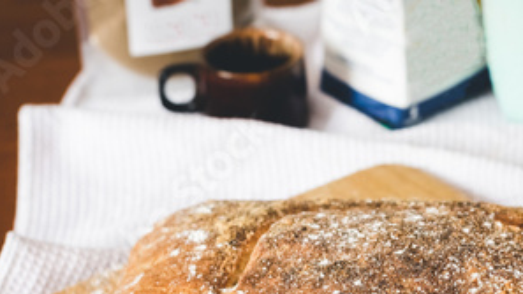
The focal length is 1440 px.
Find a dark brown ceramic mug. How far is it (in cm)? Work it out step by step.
Position in the image: (247, 78)
Opposite edges: (159, 81), (303, 76)
Size in pixels = √((303 − 159)² + (81 − 76)²) = 144 px
Actual size ≈ 8.8 cm
Depth = focal length × actual size ÷ size in pixels = 1440 × 8.8 ÷ 144 = 88.0 cm
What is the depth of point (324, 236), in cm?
65.0
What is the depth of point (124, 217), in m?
0.836
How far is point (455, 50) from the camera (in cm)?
88.4
